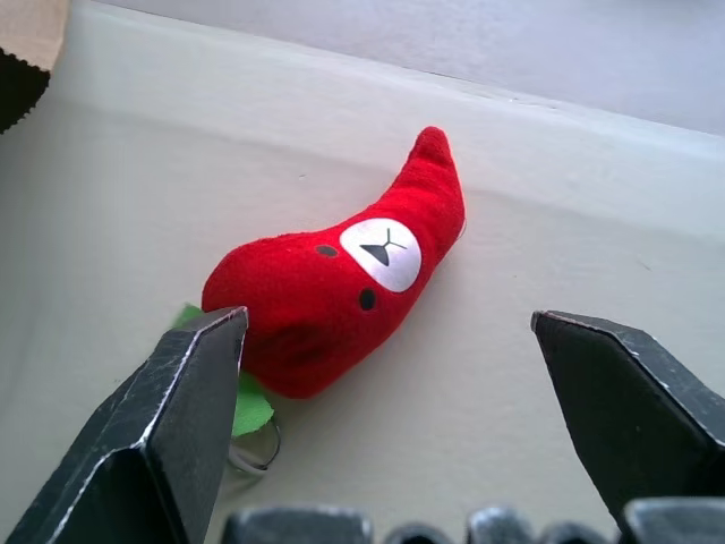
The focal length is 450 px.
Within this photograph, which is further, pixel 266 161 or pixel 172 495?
pixel 266 161

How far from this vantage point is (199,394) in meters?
0.07

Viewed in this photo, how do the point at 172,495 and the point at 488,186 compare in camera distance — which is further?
the point at 488,186

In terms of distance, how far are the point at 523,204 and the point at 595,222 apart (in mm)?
33

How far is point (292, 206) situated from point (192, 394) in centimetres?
12.3

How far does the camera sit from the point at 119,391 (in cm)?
6.5

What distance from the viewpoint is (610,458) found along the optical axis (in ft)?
0.25

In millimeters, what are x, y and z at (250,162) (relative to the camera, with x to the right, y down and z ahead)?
(-44, -46, 186)

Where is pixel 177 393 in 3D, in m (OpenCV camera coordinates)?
(-0.026, 0.018, 0.064)

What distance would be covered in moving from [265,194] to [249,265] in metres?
0.06

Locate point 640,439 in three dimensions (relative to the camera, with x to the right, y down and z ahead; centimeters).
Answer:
(4.4, 2.6, 6.8)

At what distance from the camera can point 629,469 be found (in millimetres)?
71

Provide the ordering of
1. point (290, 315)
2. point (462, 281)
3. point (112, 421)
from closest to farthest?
point (112, 421) → point (290, 315) → point (462, 281)

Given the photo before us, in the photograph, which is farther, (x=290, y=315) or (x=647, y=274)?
(x=647, y=274)

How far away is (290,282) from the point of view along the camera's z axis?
128mm

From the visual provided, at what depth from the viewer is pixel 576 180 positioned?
20.5 cm

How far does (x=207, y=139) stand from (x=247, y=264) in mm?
83

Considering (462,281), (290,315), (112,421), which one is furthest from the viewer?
(462,281)

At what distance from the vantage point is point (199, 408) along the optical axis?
0.07 metres

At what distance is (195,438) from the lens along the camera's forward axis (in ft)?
0.22

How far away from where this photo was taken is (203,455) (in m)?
0.07

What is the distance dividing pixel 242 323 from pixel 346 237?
0.05 metres
